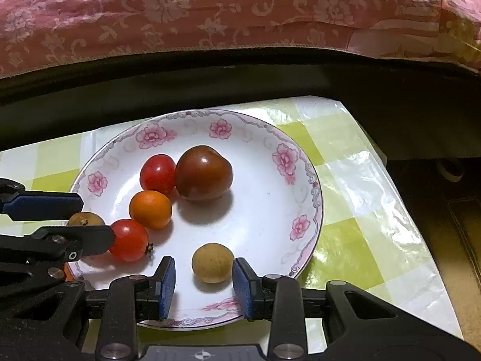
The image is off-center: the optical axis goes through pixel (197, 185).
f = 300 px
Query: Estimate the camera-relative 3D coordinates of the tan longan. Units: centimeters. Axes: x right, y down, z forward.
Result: (0.5, 3.9, 15.9)
